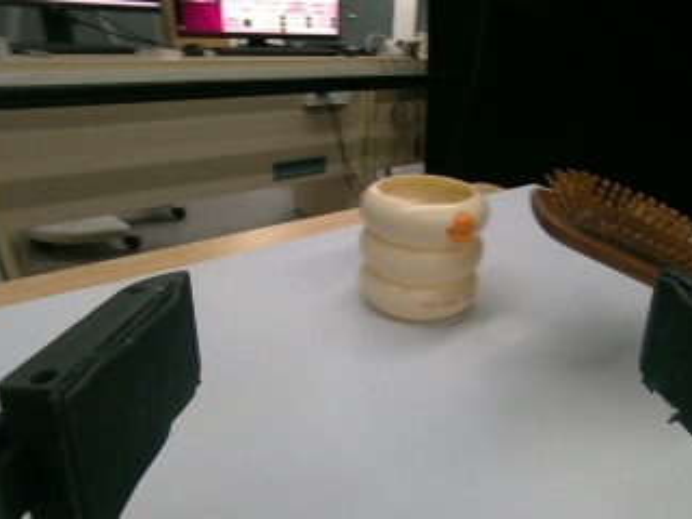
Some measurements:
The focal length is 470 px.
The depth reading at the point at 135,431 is 0.07 m.
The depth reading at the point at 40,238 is 1.82 m.
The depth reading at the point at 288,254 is 0.50 m.
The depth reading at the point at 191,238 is 2.00 m.
